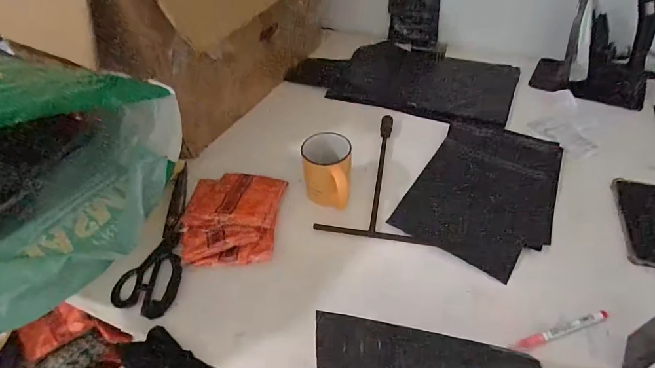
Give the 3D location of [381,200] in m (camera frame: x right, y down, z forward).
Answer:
(0.090, 0.028, 0.615)

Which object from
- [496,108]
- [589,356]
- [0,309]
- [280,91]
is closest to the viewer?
[0,309]

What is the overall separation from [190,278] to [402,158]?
1.368ft

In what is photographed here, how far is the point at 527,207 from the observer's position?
570 mm

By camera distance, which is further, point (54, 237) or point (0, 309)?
point (54, 237)

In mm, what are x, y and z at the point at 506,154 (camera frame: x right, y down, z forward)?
(321, -52, 666)

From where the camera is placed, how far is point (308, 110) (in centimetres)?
82.9

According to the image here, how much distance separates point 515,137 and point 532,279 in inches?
12.09

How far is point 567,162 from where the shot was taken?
25.84 inches

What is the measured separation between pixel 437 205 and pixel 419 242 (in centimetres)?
7.5

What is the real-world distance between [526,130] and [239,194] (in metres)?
0.559

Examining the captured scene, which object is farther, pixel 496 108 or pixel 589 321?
pixel 496 108

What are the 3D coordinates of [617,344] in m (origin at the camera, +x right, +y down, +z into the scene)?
(0.346, 0.191, 0.443)

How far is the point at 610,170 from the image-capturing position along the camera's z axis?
2.074 feet

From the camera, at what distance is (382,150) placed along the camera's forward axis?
701mm

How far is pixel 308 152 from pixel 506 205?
32.1 cm

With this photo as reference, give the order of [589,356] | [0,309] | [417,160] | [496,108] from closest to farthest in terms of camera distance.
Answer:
1. [0,309]
2. [589,356]
3. [417,160]
4. [496,108]

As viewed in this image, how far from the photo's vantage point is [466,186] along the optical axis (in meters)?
0.615

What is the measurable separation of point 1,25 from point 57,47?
89 mm

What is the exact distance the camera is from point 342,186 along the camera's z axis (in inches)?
22.28

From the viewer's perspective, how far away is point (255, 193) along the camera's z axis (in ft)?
1.983

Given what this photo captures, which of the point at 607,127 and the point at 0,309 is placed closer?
the point at 0,309

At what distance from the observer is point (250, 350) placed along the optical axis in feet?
1.540
